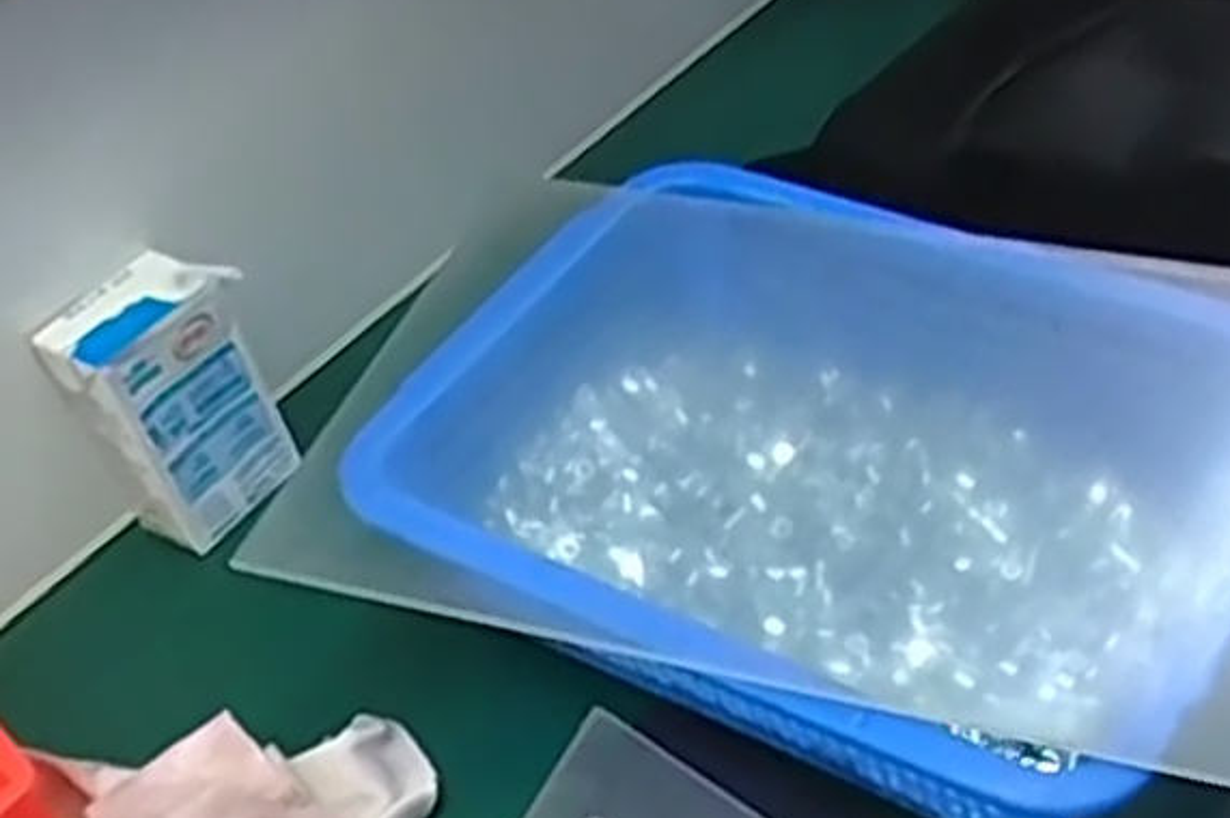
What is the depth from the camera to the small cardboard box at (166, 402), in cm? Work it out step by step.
Edges: (113, 275), (256, 508)
Real span across the view ≈ 11.4 cm
Span in pixels = √((256 - 113)² + (508 - 275)²) = 273 px
Focal length ≈ 1520 px
Depth = focal length × real span / span in pixels = 1520 × 11.4 / 273 = 63.5 cm
